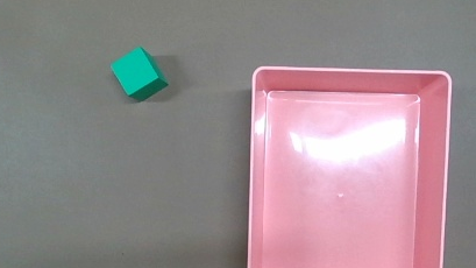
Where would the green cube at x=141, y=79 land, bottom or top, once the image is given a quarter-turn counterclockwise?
bottom
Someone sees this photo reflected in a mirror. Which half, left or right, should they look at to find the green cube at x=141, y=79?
right
